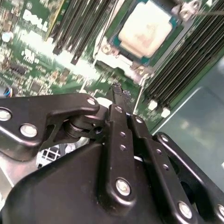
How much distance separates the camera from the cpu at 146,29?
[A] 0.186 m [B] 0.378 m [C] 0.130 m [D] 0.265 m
A
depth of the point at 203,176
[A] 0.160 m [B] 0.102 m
B
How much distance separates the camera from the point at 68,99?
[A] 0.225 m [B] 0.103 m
B
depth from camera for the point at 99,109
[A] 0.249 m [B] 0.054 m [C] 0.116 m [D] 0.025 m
C
